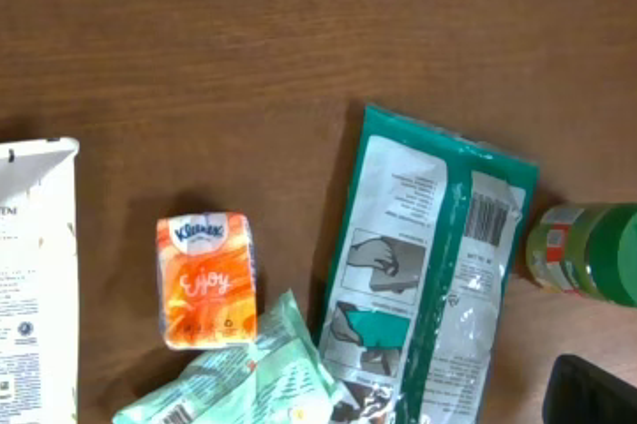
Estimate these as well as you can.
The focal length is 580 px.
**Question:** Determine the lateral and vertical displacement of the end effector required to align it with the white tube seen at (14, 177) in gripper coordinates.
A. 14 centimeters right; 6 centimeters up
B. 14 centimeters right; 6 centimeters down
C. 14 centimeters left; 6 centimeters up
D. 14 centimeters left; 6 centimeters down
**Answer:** D

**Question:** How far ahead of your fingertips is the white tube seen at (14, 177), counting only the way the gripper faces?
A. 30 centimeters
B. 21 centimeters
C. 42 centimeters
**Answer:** B

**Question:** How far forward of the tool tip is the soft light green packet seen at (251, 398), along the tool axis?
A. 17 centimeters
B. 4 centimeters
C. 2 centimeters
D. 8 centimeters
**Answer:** A

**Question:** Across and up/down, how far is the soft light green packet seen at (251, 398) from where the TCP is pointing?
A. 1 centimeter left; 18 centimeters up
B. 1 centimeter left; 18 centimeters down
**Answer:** B

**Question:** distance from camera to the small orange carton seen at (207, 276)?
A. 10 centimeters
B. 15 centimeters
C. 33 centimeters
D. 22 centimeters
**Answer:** C

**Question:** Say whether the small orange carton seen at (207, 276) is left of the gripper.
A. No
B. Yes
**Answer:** B

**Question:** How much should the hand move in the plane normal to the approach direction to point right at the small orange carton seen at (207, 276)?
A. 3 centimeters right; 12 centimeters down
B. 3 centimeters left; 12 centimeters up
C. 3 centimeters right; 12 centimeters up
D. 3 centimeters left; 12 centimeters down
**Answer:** D

